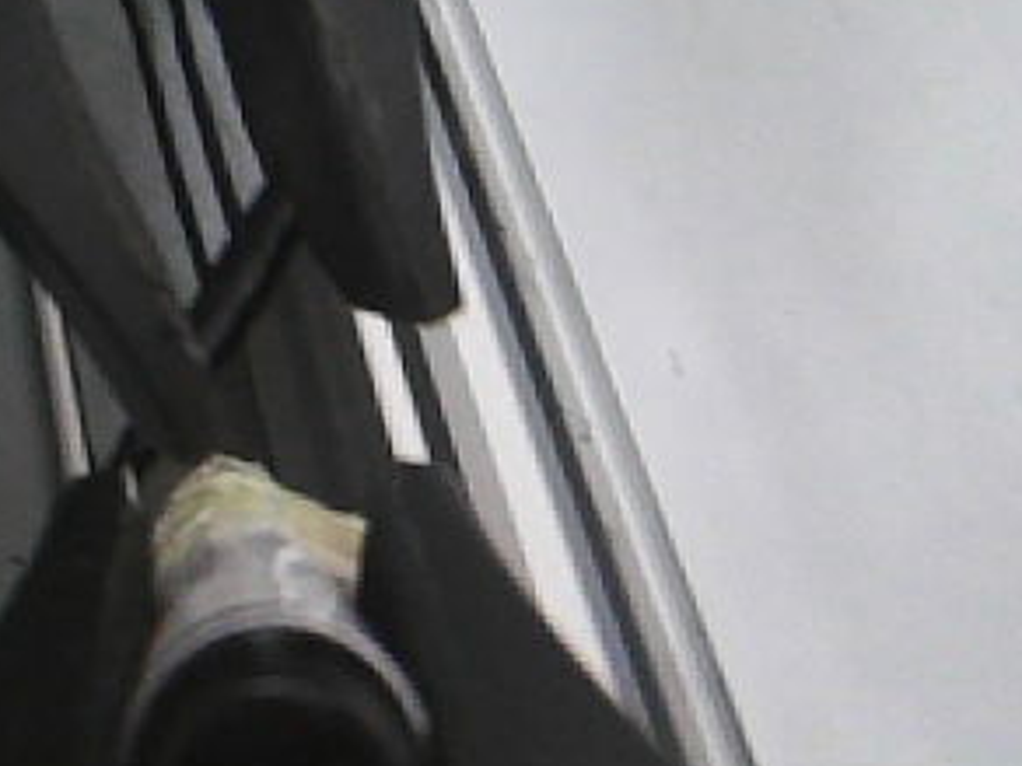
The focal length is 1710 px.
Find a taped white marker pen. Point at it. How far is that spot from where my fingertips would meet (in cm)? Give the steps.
Where the fingertips would meet: pixel (276, 603), depth ~ 11.7 cm
Taped white marker pen: pixel (260, 739), depth ~ 7.9 cm
Forward = object depth - fingertip depth = 7.9 - 11.7 = -3.8 cm
Right of the fingertips ~ -0.1 cm
Down from the fingertips ~ -0.4 cm
Straight-line distance = sqrt(forward**2 + right**2 + down**2) = sqrt((-3.8)**2 + (-0.1)**2 + (-0.4)**2) = 3.8 cm
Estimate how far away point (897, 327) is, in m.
0.33
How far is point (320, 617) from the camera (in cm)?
8.7
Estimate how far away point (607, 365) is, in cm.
41.4
